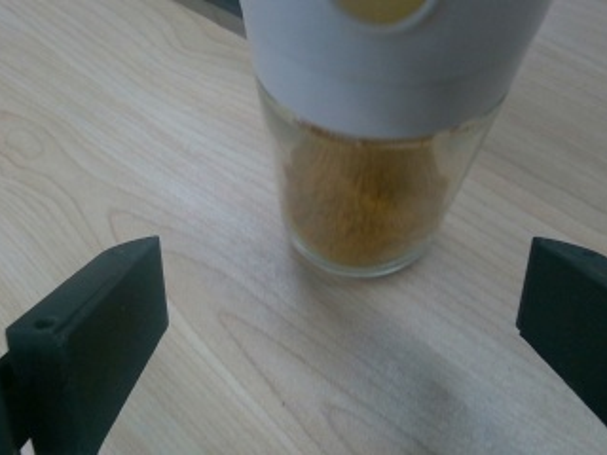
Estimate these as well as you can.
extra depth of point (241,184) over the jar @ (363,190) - 6.1 centimeters
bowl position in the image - bowl not visible
